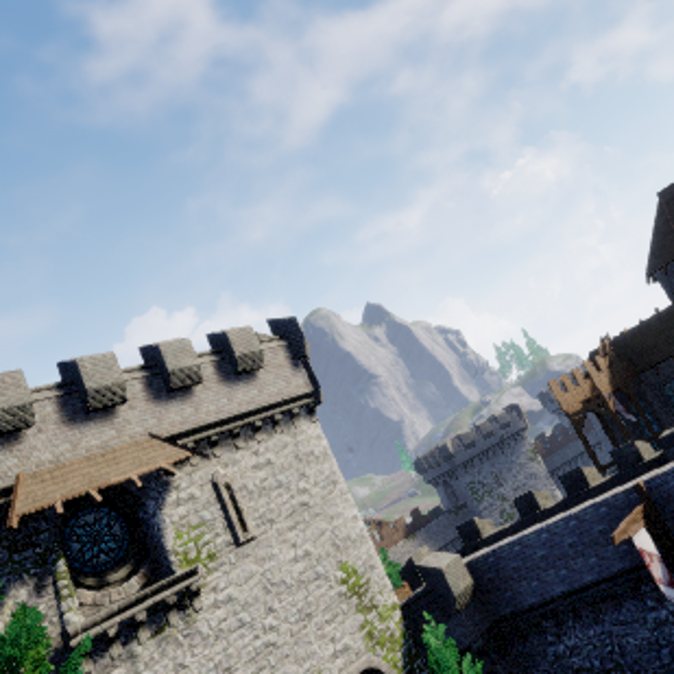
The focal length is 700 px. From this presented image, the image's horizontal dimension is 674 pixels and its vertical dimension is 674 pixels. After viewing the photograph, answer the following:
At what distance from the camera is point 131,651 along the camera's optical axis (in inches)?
943

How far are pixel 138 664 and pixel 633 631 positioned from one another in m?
17.4

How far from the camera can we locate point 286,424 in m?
31.0

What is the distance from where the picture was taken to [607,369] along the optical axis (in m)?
46.8

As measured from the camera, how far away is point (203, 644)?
25200 mm

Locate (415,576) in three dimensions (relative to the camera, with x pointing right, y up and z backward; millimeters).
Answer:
(4220, -11399, -36378)

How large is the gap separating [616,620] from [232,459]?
52.7ft

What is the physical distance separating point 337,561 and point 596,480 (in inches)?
479

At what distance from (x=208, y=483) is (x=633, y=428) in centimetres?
3535

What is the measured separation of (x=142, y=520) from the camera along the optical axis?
26.2 m

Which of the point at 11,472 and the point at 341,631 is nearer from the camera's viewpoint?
the point at 11,472

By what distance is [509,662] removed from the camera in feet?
102

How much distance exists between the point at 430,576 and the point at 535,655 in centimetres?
561

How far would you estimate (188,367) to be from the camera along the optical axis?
28.3 metres

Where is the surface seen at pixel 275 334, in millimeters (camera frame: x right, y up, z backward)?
(-2433, 347, -32529)

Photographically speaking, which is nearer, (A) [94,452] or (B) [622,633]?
(A) [94,452]

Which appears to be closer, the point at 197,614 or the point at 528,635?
the point at 197,614

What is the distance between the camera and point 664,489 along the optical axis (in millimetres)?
24904

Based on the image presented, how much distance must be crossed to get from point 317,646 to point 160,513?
7.40 meters

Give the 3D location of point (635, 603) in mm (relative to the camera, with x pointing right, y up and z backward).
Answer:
(11568, -10017, -26986)

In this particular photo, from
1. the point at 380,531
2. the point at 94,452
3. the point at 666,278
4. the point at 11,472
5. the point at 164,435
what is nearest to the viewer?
the point at 11,472

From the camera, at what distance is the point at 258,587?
27.1 m

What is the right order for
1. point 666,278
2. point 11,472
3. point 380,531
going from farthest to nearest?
point 380,531
point 666,278
point 11,472
